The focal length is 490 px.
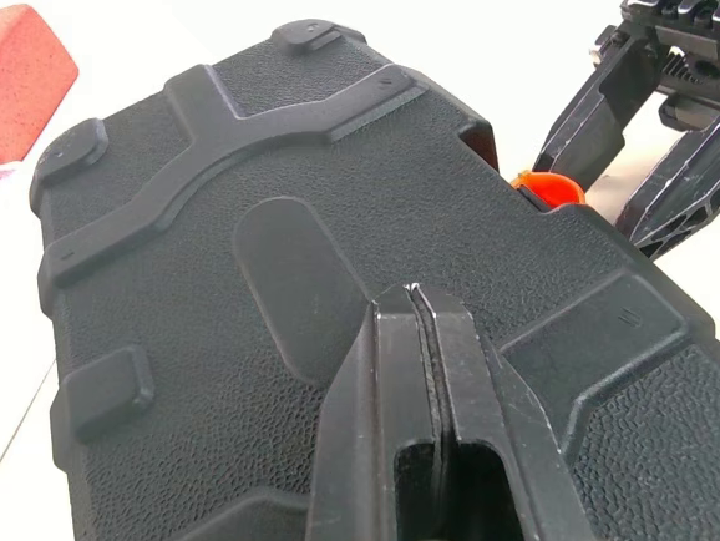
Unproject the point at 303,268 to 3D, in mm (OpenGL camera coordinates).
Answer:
(-14, 0, -123)

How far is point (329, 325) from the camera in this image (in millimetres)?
111

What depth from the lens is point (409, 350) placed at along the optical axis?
2.67 inches

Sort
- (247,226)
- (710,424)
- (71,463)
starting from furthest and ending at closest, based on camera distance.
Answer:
1. (247,226)
2. (71,463)
3. (710,424)

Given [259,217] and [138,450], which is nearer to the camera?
[138,450]

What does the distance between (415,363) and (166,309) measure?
8.3 centimetres

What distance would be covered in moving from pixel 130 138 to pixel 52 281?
0.206 feet

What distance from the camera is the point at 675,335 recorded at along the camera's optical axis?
3.84 inches

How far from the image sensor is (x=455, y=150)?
137 millimetres

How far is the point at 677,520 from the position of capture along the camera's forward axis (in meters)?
0.08

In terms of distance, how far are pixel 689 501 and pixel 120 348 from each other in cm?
12.6

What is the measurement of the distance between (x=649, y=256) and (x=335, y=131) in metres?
0.10

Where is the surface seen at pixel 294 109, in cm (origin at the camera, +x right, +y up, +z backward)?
(-2.1, 5.3, -16.1)

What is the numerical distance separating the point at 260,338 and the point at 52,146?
129 mm

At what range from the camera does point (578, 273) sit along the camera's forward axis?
107mm

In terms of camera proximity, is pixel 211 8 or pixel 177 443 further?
pixel 211 8

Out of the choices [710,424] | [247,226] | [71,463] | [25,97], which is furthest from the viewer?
[25,97]

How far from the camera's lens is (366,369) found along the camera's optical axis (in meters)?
0.07

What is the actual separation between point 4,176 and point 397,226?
0.860ft

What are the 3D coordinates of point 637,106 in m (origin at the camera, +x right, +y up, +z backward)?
(0.095, 0.056, -0.164)

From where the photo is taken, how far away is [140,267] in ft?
0.45

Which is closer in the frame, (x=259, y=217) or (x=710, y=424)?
(x=710, y=424)

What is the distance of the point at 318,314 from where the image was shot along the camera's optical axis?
0.374 feet
